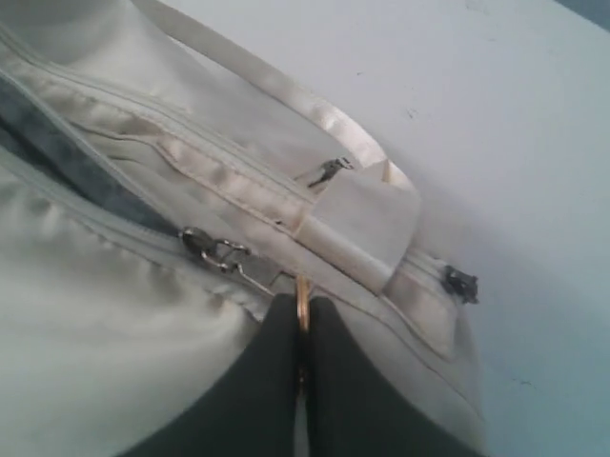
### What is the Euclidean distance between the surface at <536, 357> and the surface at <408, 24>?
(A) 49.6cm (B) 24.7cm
B

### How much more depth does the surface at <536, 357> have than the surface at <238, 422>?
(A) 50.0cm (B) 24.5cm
B

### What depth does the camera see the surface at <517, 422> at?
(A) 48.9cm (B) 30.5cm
B

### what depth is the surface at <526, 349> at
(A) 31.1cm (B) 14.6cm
A

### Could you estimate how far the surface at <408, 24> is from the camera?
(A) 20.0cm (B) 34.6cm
B

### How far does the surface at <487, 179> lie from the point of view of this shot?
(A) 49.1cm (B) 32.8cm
B

